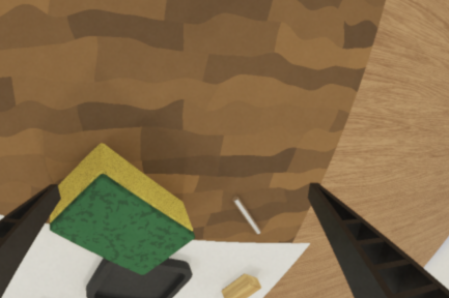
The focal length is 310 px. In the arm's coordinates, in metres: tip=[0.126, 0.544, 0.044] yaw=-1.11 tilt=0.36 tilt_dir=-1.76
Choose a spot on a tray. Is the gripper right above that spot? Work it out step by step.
Tray: at (137, 286)
Where the gripper would land: (148, 98)
Offset right in the image ≈ -0.039 m
Offset up in the image ≈ -0.200 m
Image right, in the arm's axes = (cos(yaw), sin(yaw)) = (cos(-1.11), sin(-1.11)) = (0.445, -0.896)
Image up, in the arm's axes = (-sin(yaw), cos(yaw)) = (0.896, 0.445)
Move = offset right · image right + offset up · image up = -0.039 · (0.445, -0.896) + (-0.200) · (0.896, 0.445) = (-0.197, -0.054) m
Goal = tip + move = (0.126, 0.544) + (-0.197, -0.054) = (-0.071, 0.490) m
Length of the move = √((-0.197)² + (-0.054)²) = 0.204 m
Lined up (within 0.02 m)? 0.204 ≥ 0.02, so no
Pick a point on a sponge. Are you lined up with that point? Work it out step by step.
Sponge: at (119, 213)
Where the gripper would land: (148, 98)
Offset right in the image ≈ -0.030 m
Offset up in the image ≈ -0.054 m
Image right, in the arm's axes = (cos(yaw), sin(yaw)) = (cos(-1.11), sin(-1.11)) = (0.445, -0.896)
Image up, in the arm's axes = (-sin(yaw), cos(yaw)) = (0.896, 0.445)
Move = offset right · image right + offset up · image up = -0.030 · (0.445, -0.896) + (-0.054) · (0.896, 0.445) = (-0.062, 0.003) m
Goal = tip + move = (0.126, 0.544) + (-0.062, 0.003) = (0.064, 0.547) m
Length of the move = √((-0.062)² + 0.003²) = 0.062 m
Lined up (within 0.02 m)? 0.062 ≥ 0.02, so no
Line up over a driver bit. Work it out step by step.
Driver bit: at (246, 214)
Where the gripper would land: (148, 98)
Offset right in the image ≈ 0.074 m
Offset up in the image ≈ -0.123 m
Image right, in the arm's axes = (cos(yaw), sin(yaw)) = (cos(-1.11), sin(-1.11)) = (0.445, -0.896)
Image up, in the arm's axes = (-sin(yaw), cos(yaw)) = (0.896, 0.445)
Move = offset right · image right + offset up · image up = 0.074 · (0.445, -0.896) + (-0.123) · (0.896, 0.445) = (-0.077, -0.121) m
Goal = tip + move = (0.126, 0.544) + (-0.077, -0.121) = (0.049, 0.423) m
Length of the move = √((-0.077)² + (-0.121)²) = 0.143 m
Already lined up (within 0.02 m)? 0.143 ≥ 0.02, so no
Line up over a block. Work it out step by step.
Block: at (241, 289)
Where the gripper would land: (148, 98)
Offset right in the image ≈ 0.074 m
Offset up in the image ≈ -0.241 m
Image right, in the arm's axes = (cos(yaw), sin(yaw)) = (cos(-1.11), sin(-1.11)) = (0.445, -0.896)
Image up, in the arm's axes = (-sin(yaw), cos(yaw)) = (0.896, 0.445)
Move = offset right · image right + offset up · image up = 0.074 · (0.445, -0.896) + (-0.241) · (0.896, 0.445) = (-0.183, -0.174) m
Goal = tip + move = (0.126, 0.544) + (-0.183, -0.174) = (-0.057, 0.370) m
Length of the move = √((-0.183)² + (-0.174)²) = 0.253 m
Already lined up (within 0.02 m)? 0.253 ≥ 0.02, so no
